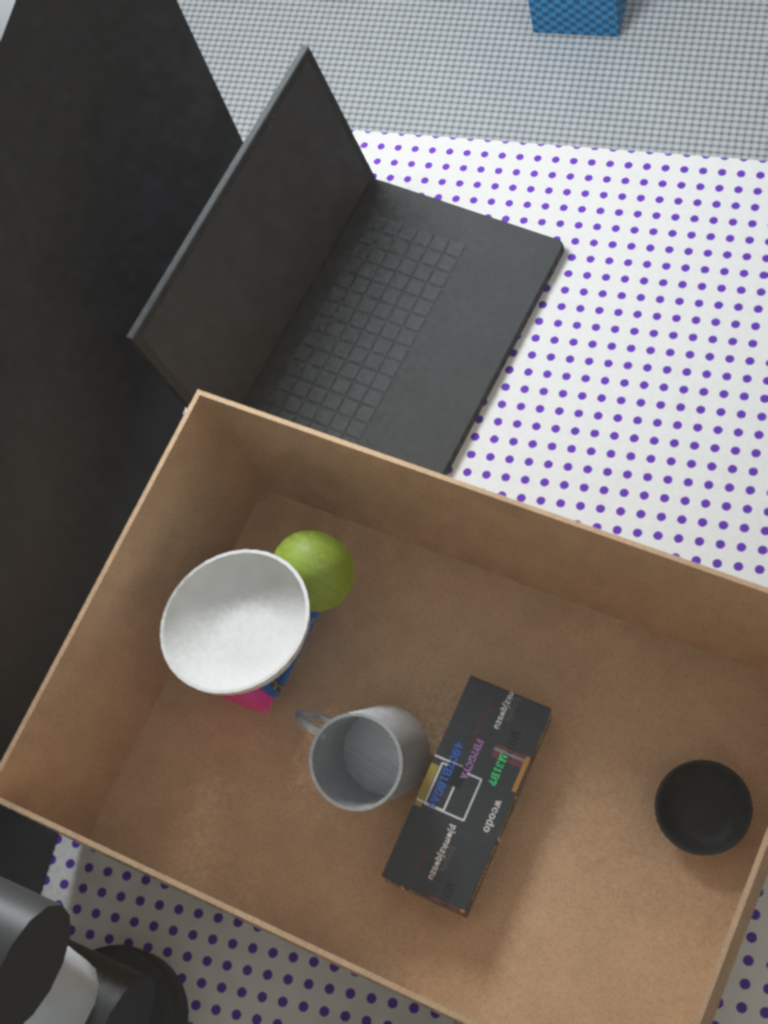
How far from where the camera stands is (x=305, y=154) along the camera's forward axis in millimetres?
1588

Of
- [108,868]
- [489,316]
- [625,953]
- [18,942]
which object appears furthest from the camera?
[489,316]

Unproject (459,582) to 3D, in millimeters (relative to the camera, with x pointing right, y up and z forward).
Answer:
(74, -69, 1526)

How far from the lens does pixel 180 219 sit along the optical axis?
5.626 feet

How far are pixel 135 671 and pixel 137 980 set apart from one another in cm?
30.2

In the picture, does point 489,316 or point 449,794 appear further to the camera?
point 489,316

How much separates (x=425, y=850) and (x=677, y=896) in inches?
8.84

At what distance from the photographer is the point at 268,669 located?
1.383 m

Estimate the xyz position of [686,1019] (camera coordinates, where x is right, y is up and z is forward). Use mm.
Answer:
(258, -433, 1333)

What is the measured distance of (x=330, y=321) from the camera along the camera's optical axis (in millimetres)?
1658

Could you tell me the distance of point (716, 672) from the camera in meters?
1.442

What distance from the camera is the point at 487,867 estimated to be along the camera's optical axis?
140.6 cm

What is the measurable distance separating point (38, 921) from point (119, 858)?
0.170 m

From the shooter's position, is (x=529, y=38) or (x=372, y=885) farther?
(x=529, y=38)

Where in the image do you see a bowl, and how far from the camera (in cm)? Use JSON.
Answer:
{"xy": [235, 622], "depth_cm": 142.0}

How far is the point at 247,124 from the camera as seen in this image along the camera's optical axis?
2706mm

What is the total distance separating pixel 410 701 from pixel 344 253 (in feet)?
1.655

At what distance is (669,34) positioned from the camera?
2.604 m
